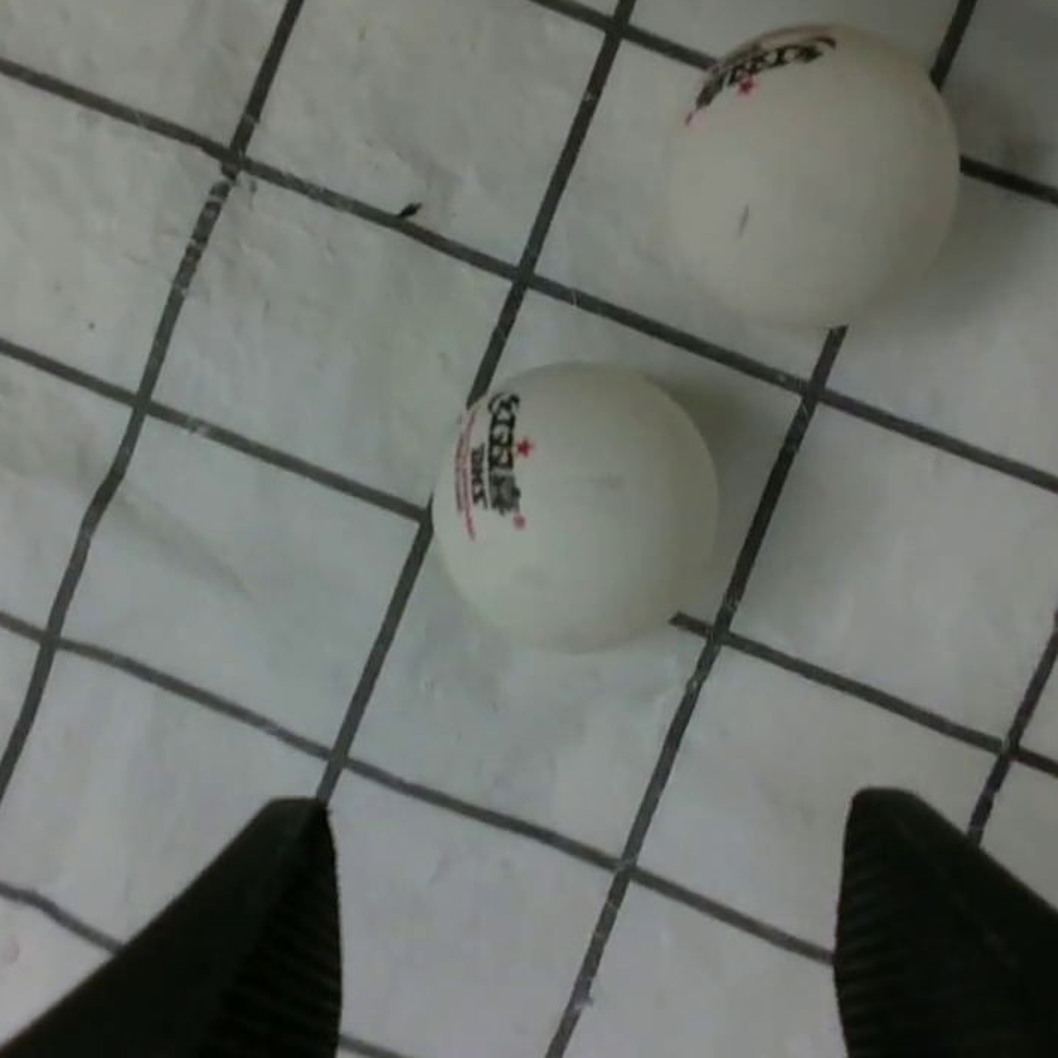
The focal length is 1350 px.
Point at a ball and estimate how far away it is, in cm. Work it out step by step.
Position in the image: (573, 507)
Edges: (560, 651), (589, 365)
Size in the image = √((589 - 560)² + (651 - 365)²) = 287 px
Real size ≈ 3.8 cm
Distance = focal length · real size / size in the image = 1350 · 3.8 / 287 = 17.9 cm
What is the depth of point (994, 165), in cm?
20.7
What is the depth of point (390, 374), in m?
0.209
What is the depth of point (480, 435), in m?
0.179
